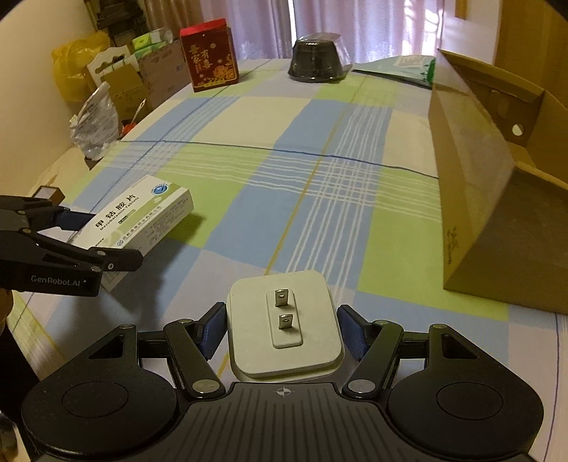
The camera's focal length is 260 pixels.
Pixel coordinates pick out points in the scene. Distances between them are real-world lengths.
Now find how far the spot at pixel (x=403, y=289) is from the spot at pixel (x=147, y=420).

That's roughly 0.20 metres.

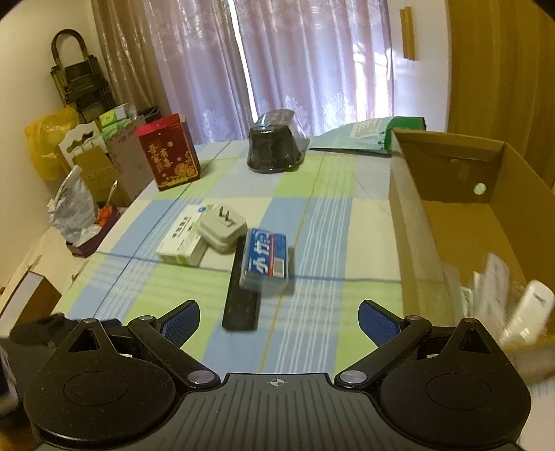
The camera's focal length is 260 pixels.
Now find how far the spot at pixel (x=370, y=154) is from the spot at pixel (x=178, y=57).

That's roughly 1.39 metres.

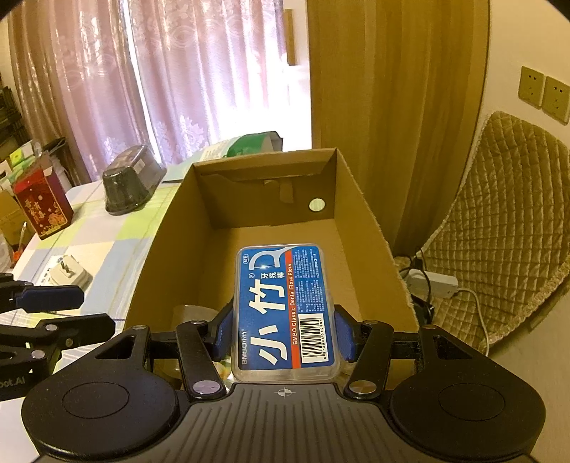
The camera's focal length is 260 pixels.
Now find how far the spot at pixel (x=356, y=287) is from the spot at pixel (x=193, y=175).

That's roughly 0.27 metres.

